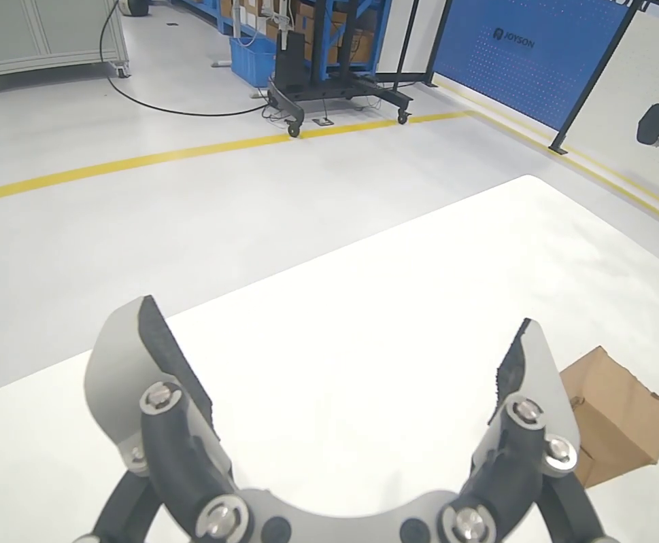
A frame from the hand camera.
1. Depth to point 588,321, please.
43 cm from the camera.
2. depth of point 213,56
The depth is 310 cm.
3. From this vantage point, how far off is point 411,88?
I'd estimate 337 cm.
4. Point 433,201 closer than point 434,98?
yes
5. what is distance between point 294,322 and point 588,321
Roughly 41 cm.
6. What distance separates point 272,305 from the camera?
Maybe 36 cm.
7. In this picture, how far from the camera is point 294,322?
Roughly 34 cm from the viewpoint.
